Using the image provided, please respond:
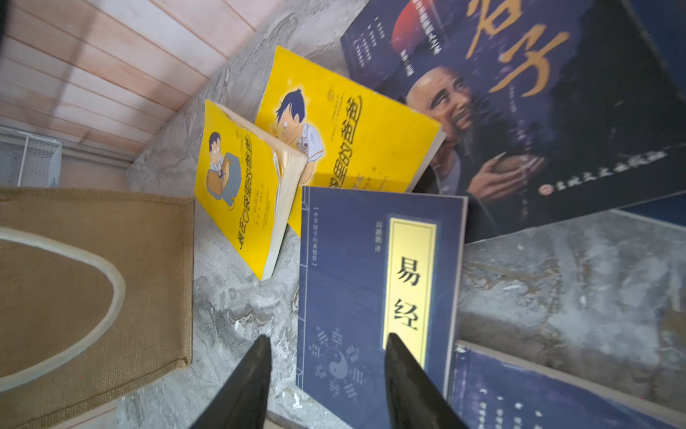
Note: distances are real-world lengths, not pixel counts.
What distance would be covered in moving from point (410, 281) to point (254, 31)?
1.383 ft

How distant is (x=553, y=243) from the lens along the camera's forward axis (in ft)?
0.475

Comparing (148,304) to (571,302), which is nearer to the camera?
(571,302)

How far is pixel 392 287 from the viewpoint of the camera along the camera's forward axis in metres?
0.174

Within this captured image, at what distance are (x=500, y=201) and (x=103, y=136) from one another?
791 mm

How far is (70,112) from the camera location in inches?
19.73

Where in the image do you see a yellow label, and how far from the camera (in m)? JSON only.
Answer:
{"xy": [409, 290], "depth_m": 0.164}

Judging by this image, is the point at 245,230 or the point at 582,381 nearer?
the point at 582,381

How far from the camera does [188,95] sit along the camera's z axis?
49.1cm

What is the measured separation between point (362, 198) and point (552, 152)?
0.113m

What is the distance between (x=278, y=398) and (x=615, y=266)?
0.975 ft

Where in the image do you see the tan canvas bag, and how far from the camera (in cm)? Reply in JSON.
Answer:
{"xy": [93, 278], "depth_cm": 30.0}

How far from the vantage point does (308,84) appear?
0.235 meters

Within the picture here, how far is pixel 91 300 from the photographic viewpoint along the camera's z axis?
297mm

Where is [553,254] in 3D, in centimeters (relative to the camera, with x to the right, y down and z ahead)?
(13.5, 2.4, 14.4)

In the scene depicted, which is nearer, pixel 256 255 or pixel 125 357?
pixel 256 255

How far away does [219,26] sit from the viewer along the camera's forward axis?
37.7cm

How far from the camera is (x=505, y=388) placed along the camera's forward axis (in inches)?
5.46

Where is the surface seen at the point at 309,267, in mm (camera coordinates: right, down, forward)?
(-19, 49, 225)
